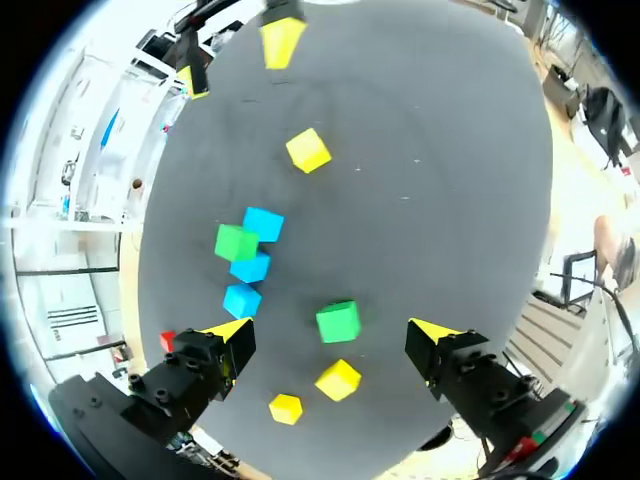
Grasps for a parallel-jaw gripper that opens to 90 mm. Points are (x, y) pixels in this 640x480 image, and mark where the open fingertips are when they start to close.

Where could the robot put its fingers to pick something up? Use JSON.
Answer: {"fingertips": [[324, 360], [357, 390]]}

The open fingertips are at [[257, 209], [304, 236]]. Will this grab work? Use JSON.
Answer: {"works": false, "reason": "slips"}

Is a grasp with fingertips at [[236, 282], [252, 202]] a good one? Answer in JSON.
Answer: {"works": true}

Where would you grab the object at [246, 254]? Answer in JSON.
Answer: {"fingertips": [[241, 204], [255, 283]]}

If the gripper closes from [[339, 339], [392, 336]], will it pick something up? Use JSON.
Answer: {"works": false, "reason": "finger_hits_object"}

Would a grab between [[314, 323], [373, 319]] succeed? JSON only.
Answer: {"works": true}

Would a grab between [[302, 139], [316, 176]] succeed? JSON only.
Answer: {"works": true}

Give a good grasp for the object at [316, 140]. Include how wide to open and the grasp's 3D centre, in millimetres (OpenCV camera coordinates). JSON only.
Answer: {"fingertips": [[291, 168], [334, 141]], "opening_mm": 56, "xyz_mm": [-18, -96, 212]}

